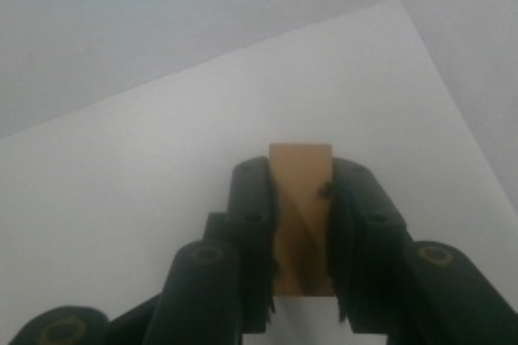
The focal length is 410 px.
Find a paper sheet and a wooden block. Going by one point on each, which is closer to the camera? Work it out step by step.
Paper sheet: at (151, 201), depth ≈ 11.6 cm
Wooden block: at (301, 210), depth ≈ 9.5 cm
Compare the depths: 9.5 < 11.6
Answer: wooden block
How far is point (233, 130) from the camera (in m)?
0.120
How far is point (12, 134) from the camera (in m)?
0.121
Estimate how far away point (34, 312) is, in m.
0.110
